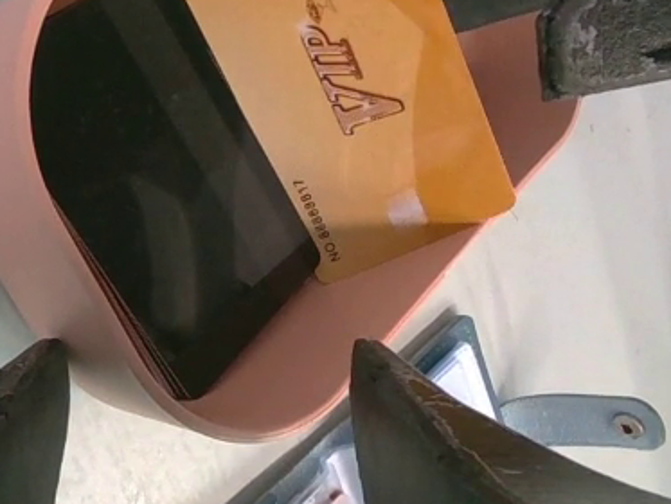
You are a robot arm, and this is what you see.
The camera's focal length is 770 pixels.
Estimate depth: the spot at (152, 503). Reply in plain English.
Looking through the camera, the spot at (152, 503) is about 17.7 centimetres away.
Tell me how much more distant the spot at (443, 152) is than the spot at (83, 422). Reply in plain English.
The depth of the spot at (443, 152) exceeds that of the spot at (83, 422) by 3.0 centimetres.
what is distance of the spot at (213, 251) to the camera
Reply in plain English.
Relative to the camera, the spot at (213, 251) sits at a depth of 17.5 centimetres.
